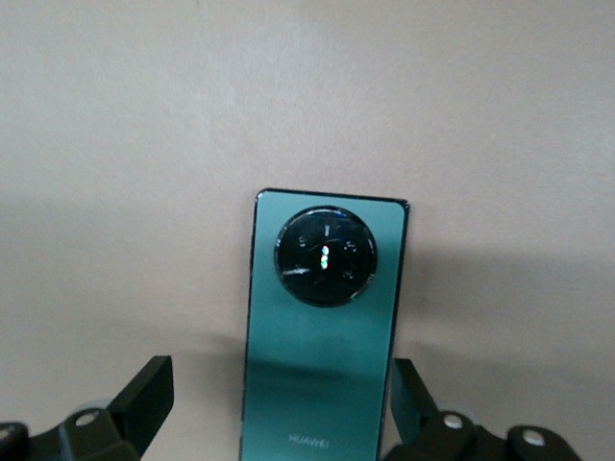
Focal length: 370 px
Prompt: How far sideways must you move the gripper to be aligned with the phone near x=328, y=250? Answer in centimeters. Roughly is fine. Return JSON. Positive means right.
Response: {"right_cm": 2}

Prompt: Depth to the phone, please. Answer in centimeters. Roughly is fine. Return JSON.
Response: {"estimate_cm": 16}

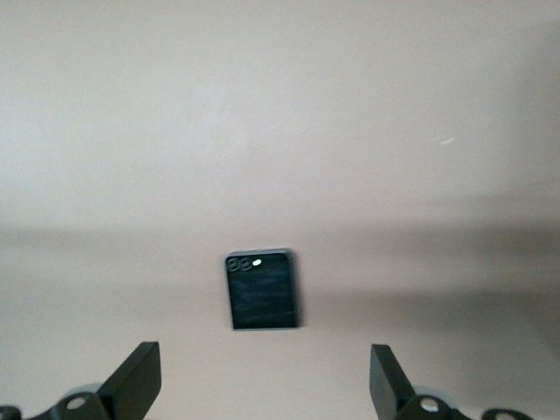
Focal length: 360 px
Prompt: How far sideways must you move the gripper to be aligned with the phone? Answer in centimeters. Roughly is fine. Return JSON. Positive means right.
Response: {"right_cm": -2}

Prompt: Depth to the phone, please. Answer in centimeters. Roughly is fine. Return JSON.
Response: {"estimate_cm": 38}

